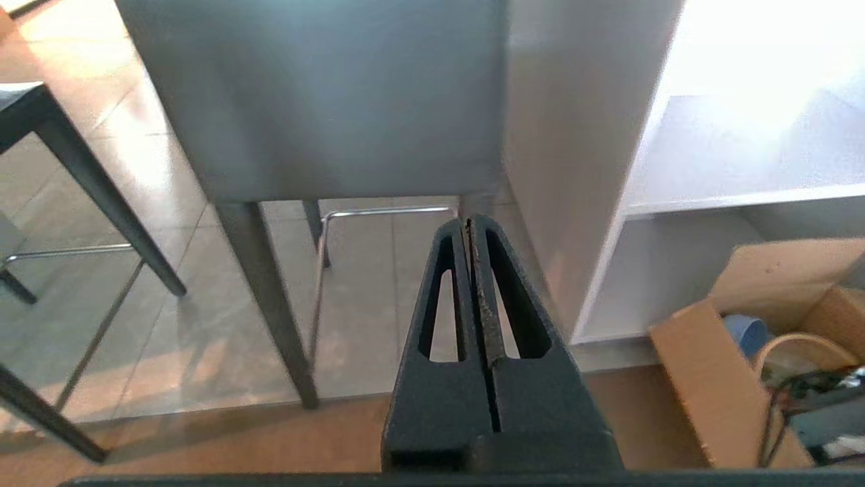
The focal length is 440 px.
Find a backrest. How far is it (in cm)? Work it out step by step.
Location: (332, 97)
Edge pixels: (161, 100), (502, 100)
Size in pixels = 502 - 161 = 341 px
Physical size: about 35.2 cm
Distance = focal length * physical size / size in pixels = 440 * 35.2 / 341 = 45.4 cm
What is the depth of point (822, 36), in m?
0.817
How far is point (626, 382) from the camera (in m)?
0.912
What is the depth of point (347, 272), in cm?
114.9
